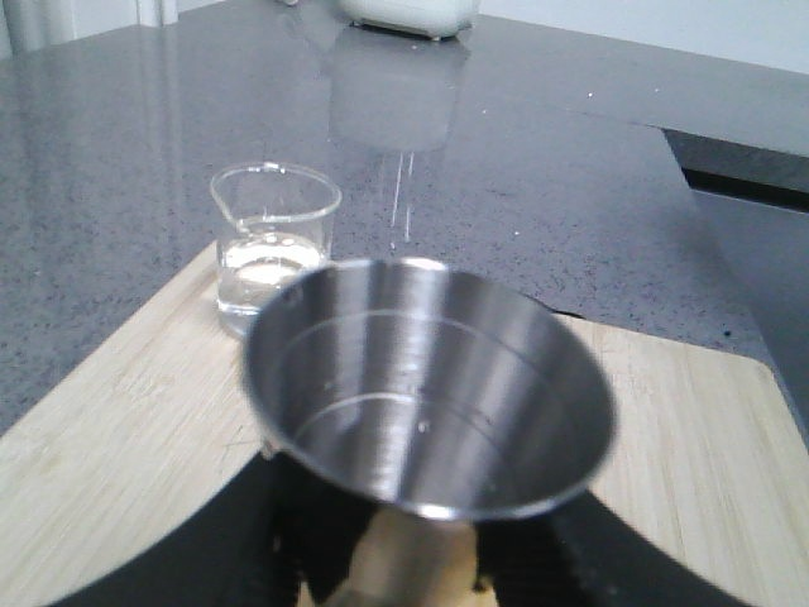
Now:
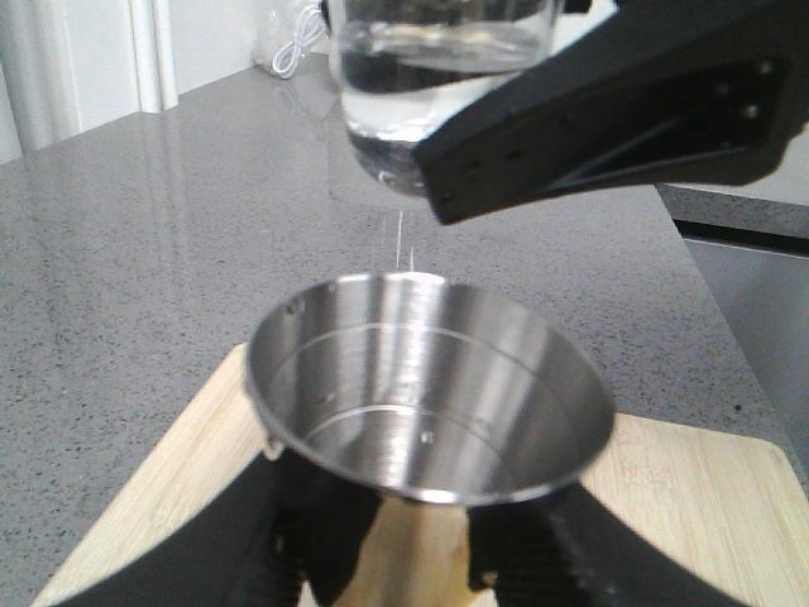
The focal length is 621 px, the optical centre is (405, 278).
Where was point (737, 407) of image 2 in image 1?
[727, 333]
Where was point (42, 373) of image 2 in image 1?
[16, 254]
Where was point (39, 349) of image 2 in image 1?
[15, 232]
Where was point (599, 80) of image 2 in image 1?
moved
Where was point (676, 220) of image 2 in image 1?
[684, 168]
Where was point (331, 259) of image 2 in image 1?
[324, 172]
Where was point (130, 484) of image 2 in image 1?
[96, 353]
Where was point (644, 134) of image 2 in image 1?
moved
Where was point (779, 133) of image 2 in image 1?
moved
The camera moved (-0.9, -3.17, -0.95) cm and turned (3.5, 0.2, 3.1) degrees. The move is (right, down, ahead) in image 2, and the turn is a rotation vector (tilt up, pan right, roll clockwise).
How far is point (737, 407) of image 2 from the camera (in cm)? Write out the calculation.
In image 1: (727, 333)
Lens distortion: small
Without the rotation = (727, 333) rotated by (-3.5, -0.2, -3.1) degrees = (730, 354)
Shift in y = 354 - 407 = -53 px
Pixels from centre = 354 - 278 = 76 px
Depth = (focal length × move down - pixels from centre × move ahead) / shift = (621 × (-3.17) - 76 × (-0.95)) / (-53) = (-1968.57 - (-72.2)) / (-53) = -1896.37 / (-53) = 35.8 cm
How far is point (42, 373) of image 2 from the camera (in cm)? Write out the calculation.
In image 1: (16, 254)
Lens distortion: small
Without the rotation = (16, 254) rotated by (-3.5, -0.2, -3.1) degrees = (13, 313)
Shift in y = 313 - 373 = -60 px
Pixels from centre = 313 - 278 = 35 px
Depth = (focal length × move down - pixels from centre × move ahead) / shift = (621 × (-3.17) - 35 × (-0.95)) / (-60) = (-1968.57 - (-33.25)) / (-60) = -1935.32 / (-60) = 32.3 cm
